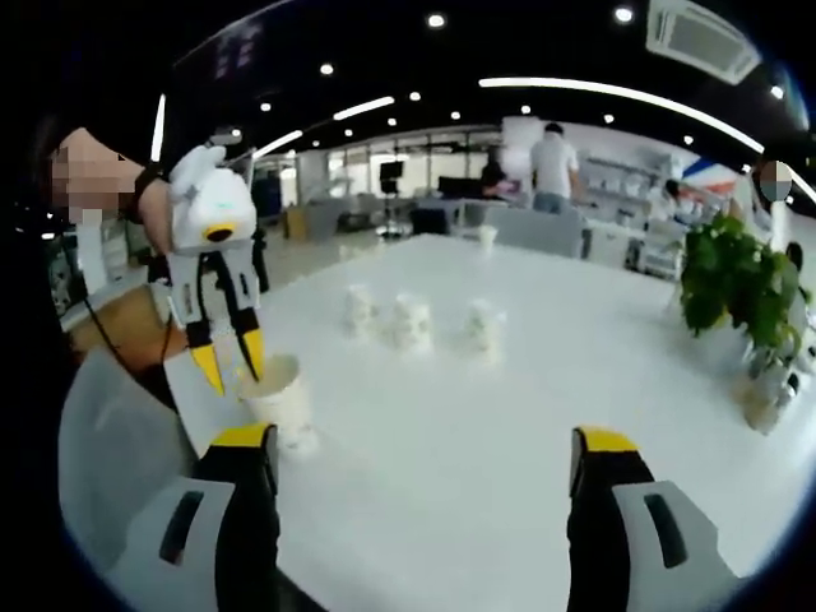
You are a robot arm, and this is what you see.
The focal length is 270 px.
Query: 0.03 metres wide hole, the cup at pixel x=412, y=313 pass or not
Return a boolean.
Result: False
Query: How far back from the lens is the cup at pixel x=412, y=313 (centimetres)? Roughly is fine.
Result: About 39 centimetres
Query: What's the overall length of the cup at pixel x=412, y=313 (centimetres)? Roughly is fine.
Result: About 8 centimetres
